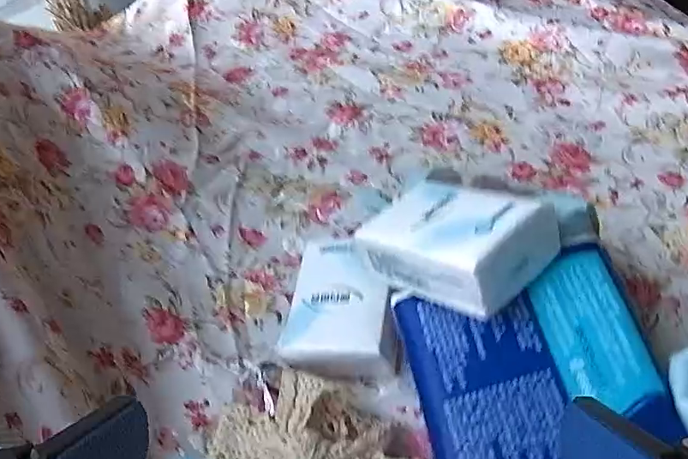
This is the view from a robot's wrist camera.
Pushing the blue tissue package leftward: does that bring it nearer the image centre?
yes
Which half, top or bottom, does the blue tissue package occupy after the frame is given a three-quarter turn clockwise?
top
